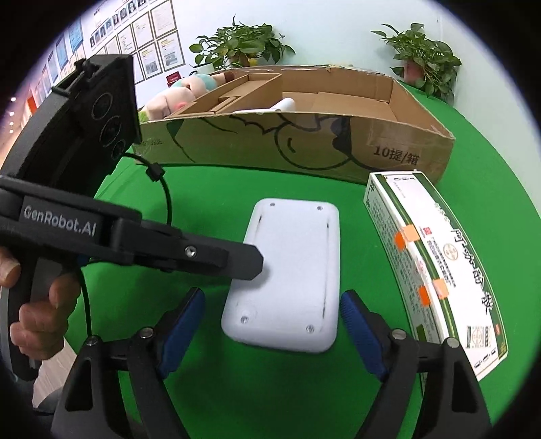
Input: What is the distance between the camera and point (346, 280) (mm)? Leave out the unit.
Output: 136
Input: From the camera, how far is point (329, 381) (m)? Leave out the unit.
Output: 0.096
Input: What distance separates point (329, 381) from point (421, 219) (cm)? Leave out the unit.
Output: 12.1
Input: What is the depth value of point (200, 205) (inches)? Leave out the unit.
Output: 7.7
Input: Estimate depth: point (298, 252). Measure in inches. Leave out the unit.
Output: 5.0
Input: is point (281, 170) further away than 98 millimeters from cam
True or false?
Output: true
